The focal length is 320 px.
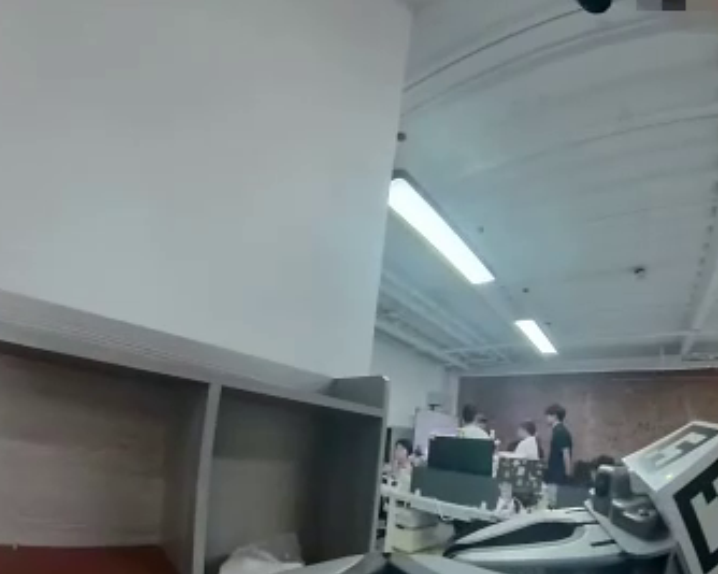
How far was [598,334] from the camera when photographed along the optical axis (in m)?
3.796

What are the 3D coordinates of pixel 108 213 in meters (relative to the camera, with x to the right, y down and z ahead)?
(-0.308, -0.109, 0.369)

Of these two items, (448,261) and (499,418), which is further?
(499,418)

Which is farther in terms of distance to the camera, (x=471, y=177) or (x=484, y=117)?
(x=471, y=177)

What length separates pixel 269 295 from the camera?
51.2 cm

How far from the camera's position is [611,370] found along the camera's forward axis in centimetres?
393.5

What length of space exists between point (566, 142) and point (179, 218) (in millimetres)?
2066

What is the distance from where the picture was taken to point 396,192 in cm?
174.0

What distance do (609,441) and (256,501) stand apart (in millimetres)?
5182

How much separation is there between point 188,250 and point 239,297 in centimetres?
9.8

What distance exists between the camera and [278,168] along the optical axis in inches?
23.09

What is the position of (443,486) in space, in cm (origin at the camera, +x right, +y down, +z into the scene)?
(68.9, 157.7, 219.8)

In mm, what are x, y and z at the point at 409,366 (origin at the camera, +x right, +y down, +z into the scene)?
(742, 1145, 4618)

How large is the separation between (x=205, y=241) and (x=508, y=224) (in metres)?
2.495

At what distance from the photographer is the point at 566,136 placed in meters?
1.684

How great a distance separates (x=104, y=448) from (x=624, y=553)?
47.7cm

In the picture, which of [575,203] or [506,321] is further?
[506,321]

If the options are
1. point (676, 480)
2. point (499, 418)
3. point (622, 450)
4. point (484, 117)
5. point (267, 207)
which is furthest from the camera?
point (499, 418)

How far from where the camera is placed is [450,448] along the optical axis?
237.7 cm

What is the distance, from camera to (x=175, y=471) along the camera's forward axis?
11.74 inches

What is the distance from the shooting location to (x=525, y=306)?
363.3 centimetres

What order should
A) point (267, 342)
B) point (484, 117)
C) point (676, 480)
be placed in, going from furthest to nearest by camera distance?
1. point (484, 117)
2. point (267, 342)
3. point (676, 480)

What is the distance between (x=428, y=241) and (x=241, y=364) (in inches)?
71.28
